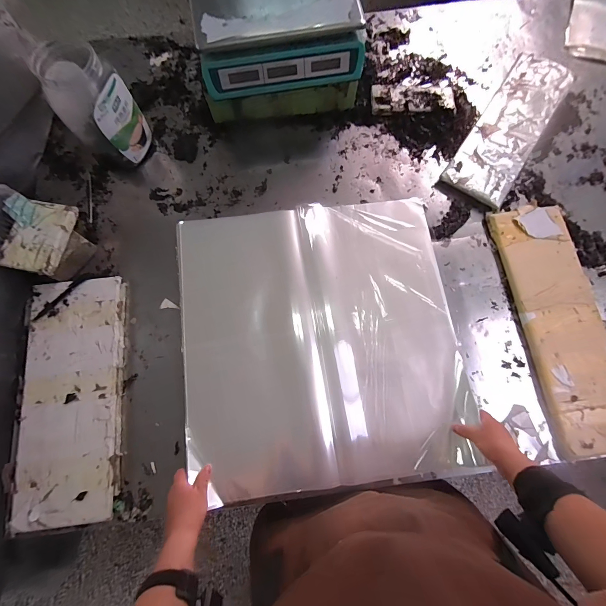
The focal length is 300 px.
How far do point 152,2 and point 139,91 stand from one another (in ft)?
5.204

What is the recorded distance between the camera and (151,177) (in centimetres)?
71.1

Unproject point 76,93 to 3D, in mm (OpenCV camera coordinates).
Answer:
(-424, -393, 558)

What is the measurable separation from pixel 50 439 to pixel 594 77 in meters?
1.520

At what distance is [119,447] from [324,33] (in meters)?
0.886

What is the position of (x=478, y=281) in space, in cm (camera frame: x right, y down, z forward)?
(38.7, -4.7, 65.8)

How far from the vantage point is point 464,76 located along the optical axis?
0.787 metres

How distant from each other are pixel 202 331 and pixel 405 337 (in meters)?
0.408

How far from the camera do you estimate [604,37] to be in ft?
2.625

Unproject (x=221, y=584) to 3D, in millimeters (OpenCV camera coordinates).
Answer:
(-289, 998, 1057)

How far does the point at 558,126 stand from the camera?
74.6 centimetres

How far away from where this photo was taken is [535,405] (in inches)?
23.39

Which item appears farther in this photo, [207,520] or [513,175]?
[207,520]

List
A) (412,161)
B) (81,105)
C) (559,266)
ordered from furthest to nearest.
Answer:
(412,161) > (559,266) > (81,105)

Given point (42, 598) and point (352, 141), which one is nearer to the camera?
point (352, 141)

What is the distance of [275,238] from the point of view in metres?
0.635

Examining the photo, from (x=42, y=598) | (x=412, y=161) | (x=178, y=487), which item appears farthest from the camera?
(x=42, y=598)

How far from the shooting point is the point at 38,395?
0.567m

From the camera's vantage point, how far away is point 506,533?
398mm

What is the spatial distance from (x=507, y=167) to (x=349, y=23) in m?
0.468

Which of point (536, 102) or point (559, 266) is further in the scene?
point (536, 102)

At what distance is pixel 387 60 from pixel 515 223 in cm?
55.1

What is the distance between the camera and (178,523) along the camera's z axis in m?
0.445
